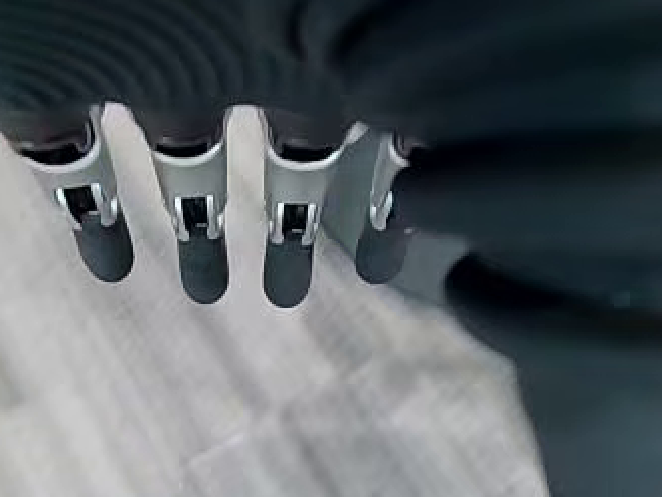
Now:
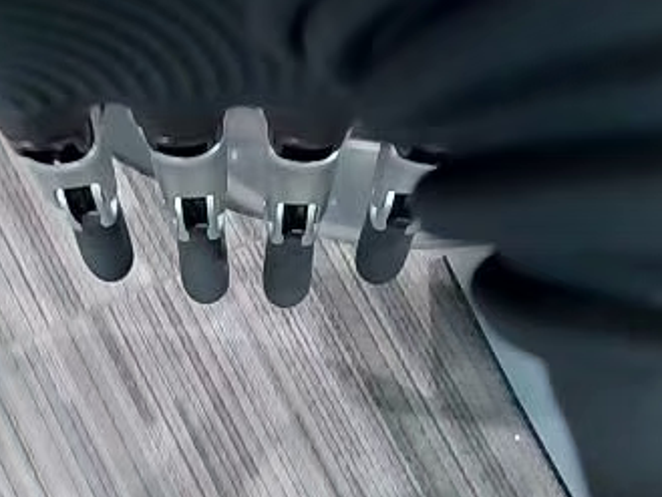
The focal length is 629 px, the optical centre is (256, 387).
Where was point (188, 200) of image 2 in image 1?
on the gripper
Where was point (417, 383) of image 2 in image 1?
hidden
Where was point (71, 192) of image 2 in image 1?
on the gripper
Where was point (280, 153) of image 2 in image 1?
on the gripper
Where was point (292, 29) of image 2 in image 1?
on the gripper
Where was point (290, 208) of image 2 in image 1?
on the gripper
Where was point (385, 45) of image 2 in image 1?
on the gripper
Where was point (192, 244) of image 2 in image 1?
on the gripper
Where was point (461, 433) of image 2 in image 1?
out of view
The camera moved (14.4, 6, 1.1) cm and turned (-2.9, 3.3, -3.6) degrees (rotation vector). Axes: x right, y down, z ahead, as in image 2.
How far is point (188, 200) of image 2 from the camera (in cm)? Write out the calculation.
In image 1: it moves with the camera, so can't triangulate
Depth by eye ~ 14.8 cm
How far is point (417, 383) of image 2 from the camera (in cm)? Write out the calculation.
In image 1: hidden, so can't triangulate
Depth by eye ~ 61.3 cm
